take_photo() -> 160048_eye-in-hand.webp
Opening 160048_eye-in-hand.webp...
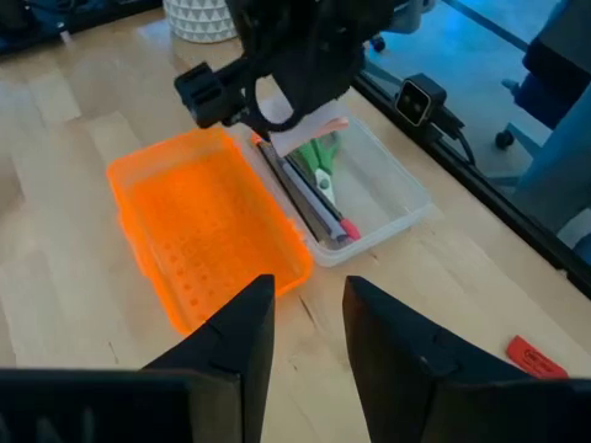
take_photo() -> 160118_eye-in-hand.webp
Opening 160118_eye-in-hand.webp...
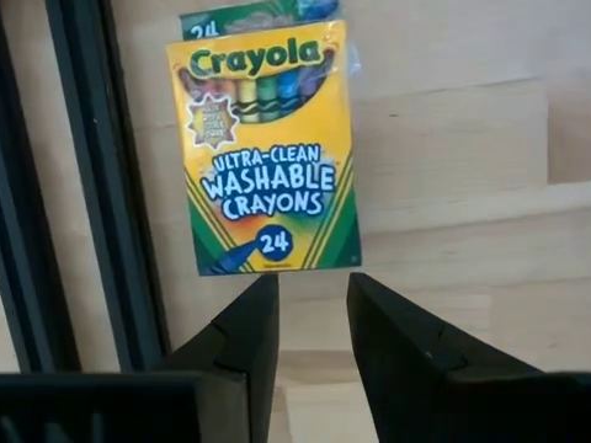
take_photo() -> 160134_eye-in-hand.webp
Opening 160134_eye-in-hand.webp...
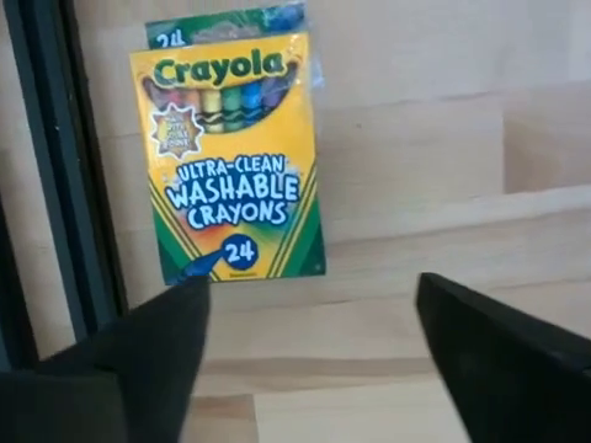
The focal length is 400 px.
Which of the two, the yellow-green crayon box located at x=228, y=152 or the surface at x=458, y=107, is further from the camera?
the surface at x=458, y=107

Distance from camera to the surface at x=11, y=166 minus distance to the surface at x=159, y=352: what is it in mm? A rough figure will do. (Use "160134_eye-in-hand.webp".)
about 119 millimetres

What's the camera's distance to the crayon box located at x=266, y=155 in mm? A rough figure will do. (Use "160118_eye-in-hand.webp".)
about 162 millimetres

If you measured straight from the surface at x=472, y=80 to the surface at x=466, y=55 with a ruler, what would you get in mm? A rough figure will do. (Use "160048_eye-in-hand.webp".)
about 193 millimetres

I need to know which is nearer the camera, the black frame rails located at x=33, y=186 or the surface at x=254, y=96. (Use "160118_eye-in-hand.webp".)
the surface at x=254, y=96

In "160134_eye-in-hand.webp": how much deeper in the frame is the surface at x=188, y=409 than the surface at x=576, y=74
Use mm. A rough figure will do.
about 30 millimetres

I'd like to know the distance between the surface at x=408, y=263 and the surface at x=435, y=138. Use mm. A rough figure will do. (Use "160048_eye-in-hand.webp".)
about 178 millimetres

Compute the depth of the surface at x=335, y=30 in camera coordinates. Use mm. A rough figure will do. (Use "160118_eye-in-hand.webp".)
about 155 millimetres

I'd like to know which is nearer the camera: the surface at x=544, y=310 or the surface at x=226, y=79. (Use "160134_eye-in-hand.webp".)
the surface at x=226, y=79

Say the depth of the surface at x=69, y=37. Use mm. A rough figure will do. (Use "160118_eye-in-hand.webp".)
about 176 millimetres

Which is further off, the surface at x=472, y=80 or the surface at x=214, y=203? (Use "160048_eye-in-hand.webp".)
the surface at x=472, y=80

